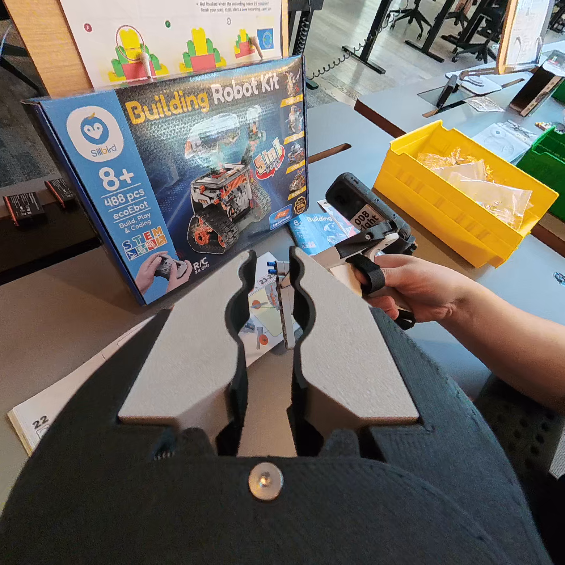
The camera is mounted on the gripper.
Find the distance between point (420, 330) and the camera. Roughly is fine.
46 cm from the camera.
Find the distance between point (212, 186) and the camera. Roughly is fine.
36 cm from the camera.
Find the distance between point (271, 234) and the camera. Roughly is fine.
50 cm from the camera.
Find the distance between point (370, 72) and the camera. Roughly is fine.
293 cm from the camera.
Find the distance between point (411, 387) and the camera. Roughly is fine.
7 cm from the camera.
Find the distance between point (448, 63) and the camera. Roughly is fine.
361 cm from the camera.
